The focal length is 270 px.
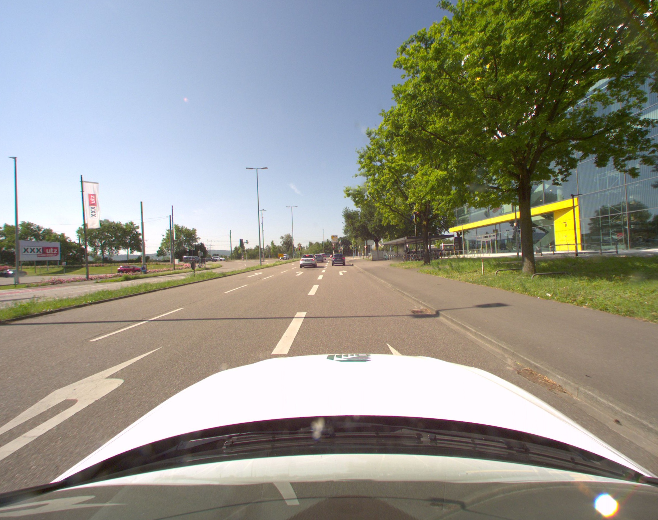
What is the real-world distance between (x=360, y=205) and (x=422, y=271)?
26.4ft

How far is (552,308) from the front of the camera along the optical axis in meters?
5.72

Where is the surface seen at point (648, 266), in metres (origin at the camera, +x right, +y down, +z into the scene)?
(11.44, 0.24, 8.93)

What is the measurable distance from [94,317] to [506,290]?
11852mm

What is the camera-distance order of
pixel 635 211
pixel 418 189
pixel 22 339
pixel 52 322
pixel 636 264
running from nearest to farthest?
pixel 22 339 → pixel 52 322 → pixel 636 264 → pixel 418 189 → pixel 635 211

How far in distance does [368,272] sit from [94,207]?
31.9 m

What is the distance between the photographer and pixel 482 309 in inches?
245

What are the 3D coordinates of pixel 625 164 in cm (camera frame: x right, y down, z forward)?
(1138, -361, 952)

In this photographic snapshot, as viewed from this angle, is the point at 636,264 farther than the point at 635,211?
No

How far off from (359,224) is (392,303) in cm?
3528

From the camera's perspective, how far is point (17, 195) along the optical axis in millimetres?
30820

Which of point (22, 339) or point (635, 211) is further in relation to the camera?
point (635, 211)

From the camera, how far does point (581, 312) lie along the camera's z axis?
531cm

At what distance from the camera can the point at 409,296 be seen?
8861mm

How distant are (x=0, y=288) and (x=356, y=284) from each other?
3440 cm

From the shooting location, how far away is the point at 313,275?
19961mm

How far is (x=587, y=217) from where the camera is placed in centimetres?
2329

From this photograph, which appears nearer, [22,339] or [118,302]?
[22,339]

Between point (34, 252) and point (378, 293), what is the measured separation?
277 ft

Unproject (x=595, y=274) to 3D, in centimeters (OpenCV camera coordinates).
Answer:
(996, 53, 949)

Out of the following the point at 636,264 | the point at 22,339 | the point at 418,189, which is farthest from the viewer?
the point at 418,189

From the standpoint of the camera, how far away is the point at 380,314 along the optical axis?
22.2 feet

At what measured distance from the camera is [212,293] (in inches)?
451
